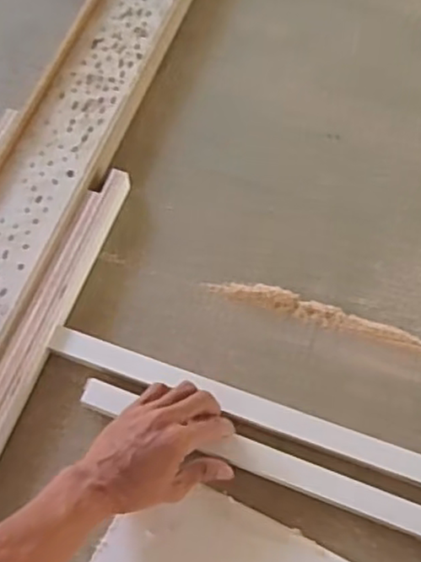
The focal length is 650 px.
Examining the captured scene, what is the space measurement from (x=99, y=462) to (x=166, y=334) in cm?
18.4

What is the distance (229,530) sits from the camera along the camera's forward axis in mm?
578

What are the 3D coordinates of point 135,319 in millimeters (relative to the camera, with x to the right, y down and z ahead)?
(-79, 44, 701)

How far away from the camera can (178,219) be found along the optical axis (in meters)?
0.748

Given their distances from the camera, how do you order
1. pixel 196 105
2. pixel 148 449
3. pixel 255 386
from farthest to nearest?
pixel 196 105 > pixel 255 386 > pixel 148 449

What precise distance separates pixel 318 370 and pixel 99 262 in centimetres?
26.7

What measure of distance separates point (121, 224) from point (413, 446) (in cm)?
40.2

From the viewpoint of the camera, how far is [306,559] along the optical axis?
557 millimetres

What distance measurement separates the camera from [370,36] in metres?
0.876

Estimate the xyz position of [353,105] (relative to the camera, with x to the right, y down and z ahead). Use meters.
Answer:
(0.176, -0.210, 0.818)

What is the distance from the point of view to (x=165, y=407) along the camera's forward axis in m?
0.565

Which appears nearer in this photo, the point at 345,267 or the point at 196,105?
the point at 345,267

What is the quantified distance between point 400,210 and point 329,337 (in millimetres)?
178

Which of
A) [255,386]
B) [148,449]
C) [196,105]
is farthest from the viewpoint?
[196,105]

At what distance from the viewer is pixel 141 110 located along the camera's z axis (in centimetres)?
81.8

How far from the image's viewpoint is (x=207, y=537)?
0.575 meters

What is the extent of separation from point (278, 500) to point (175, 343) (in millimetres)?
195

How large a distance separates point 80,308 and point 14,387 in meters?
0.114

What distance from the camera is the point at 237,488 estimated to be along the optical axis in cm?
59.7

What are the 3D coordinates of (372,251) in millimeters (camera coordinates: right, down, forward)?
(180, -30, 725)

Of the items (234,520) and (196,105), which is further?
(196,105)

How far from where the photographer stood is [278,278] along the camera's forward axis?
28.00 inches
